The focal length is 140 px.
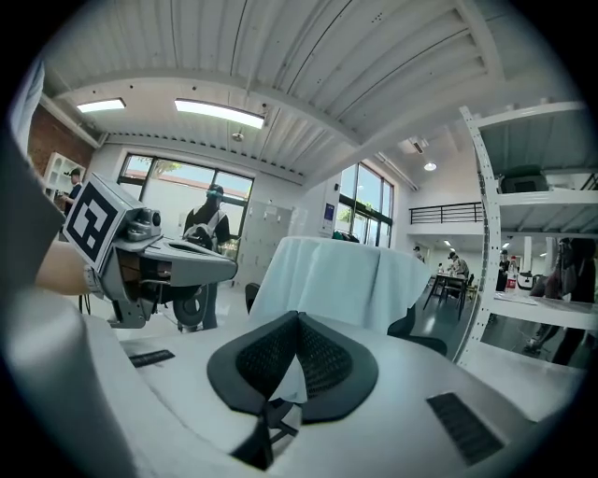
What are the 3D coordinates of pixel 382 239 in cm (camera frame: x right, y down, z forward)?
(350.9, 5.0, 542.0)

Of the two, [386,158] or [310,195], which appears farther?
[386,158]

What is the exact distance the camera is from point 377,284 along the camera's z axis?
194mm

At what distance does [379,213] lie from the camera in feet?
17.128

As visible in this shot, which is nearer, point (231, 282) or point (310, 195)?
point (231, 282)

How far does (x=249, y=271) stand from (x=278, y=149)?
249.5 centimetres

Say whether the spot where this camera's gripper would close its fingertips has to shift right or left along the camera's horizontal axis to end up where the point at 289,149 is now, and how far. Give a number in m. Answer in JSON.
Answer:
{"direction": "left", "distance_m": 0.181}

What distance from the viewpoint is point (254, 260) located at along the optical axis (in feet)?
9.105

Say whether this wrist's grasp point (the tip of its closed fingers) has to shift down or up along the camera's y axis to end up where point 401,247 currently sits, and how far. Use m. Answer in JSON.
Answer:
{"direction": "down", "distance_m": 0.382}

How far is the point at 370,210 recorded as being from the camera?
4.988 metres

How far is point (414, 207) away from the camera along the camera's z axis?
17.945 feet

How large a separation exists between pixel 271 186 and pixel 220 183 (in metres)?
1.227

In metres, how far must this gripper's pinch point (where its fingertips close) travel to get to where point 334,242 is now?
0.146

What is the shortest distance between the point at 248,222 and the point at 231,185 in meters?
1.204

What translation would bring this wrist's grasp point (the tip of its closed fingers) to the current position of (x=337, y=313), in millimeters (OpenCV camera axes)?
(67, 63, 93)

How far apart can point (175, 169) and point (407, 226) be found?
877.1cm

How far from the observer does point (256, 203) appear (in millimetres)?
2675

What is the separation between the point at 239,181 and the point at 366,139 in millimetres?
2820

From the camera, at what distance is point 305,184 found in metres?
3.385

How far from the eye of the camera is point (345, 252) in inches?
8.48

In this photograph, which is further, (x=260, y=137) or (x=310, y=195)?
(x=310, y=195)

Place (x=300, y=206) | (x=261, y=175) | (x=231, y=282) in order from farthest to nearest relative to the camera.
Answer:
(x=300, y=206) → (x=261, y=175) → (x=231, y=282)

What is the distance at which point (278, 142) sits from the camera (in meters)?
2.233

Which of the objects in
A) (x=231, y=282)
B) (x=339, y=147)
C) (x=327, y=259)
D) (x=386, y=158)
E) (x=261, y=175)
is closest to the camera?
(x=327, y=259)

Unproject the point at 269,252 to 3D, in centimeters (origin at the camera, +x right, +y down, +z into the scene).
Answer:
(-60.7, 29.4, 285.2)

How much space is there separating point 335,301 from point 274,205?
9.068 ft

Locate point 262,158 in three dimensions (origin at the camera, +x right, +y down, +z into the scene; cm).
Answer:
(-81.9, -177.5, 282.4)
